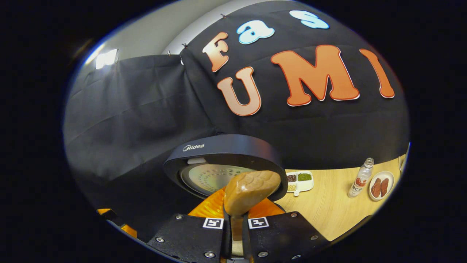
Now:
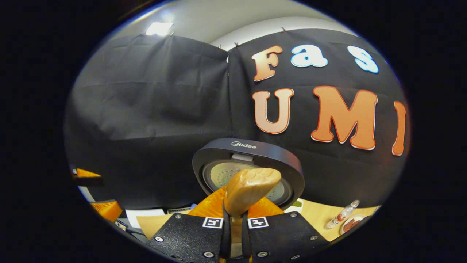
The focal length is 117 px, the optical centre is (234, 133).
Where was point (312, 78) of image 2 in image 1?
[265, 49]
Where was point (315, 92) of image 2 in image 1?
[274, 61]
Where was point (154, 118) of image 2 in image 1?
[137, 144]
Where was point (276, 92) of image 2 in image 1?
[237, 75]
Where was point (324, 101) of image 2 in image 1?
[286, 66]
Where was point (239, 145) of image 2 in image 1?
[189, 148]
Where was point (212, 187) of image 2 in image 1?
[202, 191]
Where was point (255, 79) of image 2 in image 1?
[213, 70]
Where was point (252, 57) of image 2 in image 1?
[203, 51]
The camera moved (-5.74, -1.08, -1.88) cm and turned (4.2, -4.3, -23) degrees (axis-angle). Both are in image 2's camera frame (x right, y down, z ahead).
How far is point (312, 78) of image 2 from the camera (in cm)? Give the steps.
Same point in image 1: (265, 49)
Lens distortion: too large to triangulate
Depth: about 44.2 cm
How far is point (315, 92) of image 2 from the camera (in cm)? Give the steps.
Same point in image 1: (274, 61)
Lens distortion: too large to triangulate
Depth: about 45.1 cm
